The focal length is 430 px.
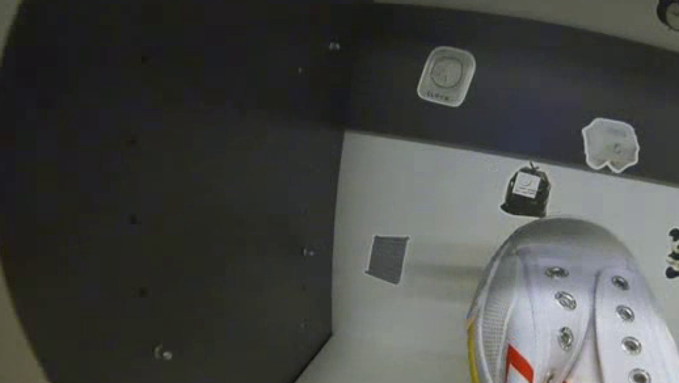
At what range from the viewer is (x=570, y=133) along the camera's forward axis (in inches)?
9.78

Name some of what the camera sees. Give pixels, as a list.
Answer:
- white shoe (570, 308)

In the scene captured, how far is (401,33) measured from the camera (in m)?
0.281

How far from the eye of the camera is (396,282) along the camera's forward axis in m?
0.321

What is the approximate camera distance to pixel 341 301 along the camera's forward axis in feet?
1.138

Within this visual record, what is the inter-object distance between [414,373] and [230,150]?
24.6 centimetres

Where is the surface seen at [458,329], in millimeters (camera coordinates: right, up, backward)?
(89, -126, -310)

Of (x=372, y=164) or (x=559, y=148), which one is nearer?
(x=559, y=148)

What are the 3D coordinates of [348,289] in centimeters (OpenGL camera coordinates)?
(0.4, -9.0, -34.1)

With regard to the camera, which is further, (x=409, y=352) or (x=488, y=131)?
(x=409, y=352)

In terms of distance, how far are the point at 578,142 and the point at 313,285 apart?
8.92 inches

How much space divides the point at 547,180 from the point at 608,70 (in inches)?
3.93

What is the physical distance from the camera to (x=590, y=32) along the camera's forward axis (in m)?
0.230

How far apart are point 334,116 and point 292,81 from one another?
65mm

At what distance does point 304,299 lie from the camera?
30.1cm

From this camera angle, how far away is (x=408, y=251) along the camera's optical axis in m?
0.312

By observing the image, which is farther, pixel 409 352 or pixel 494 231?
pixel 409 352

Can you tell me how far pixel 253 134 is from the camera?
21.0 cm
